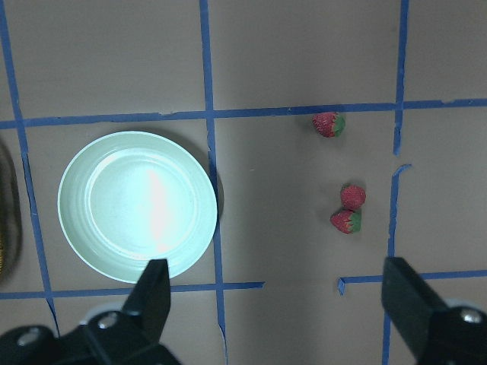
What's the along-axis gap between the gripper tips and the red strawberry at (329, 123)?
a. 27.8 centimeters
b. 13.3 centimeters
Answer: a. 27.8 centimeters
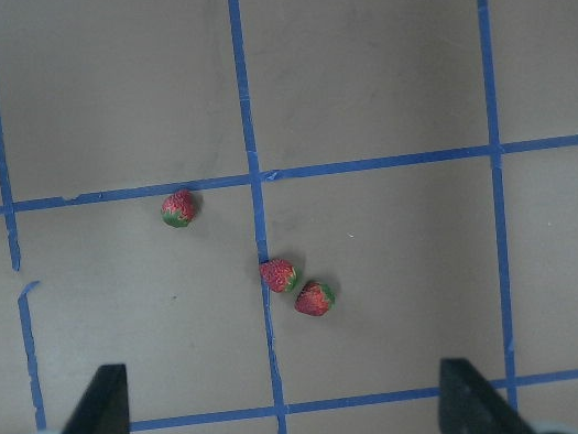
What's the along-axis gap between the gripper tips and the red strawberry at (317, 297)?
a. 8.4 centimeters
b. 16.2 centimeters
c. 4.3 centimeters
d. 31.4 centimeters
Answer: d. 31.4 centimeters
